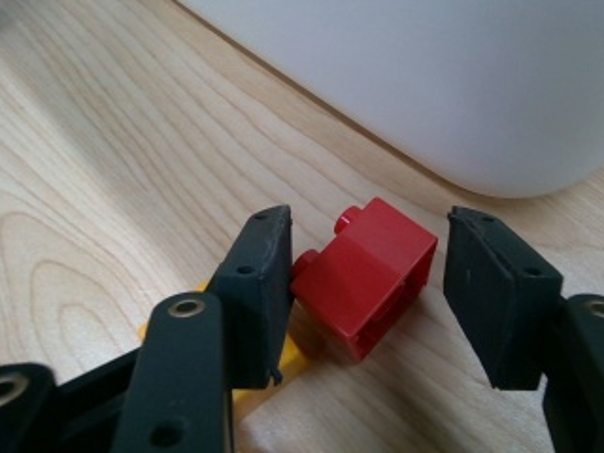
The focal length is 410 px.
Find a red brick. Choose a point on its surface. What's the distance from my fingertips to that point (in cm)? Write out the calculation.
Where the fingertips would meet: at (369, 250), depth ≈ 11.2 cm
Red brick: at (367, 278), depth ≈ 8.7 cm
Ahead = object depth - fingertip depth = 8.7 - 11.2 = -2.5 cm
Right of the fingertips ≈ -0.2 cm
Down from the fingertips ≈ 0.4 cm
Total distance = sqrt(ahead^2 + right^2 + down^2) = sqrt((-2.5)^2 + (-0.2)^2 + 0.4^2) = 2.5 cm
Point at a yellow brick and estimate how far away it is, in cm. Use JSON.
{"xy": [289, 365], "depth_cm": 9.8}
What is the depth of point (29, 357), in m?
0.127
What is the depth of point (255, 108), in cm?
16.4
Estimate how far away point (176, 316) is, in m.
0.067
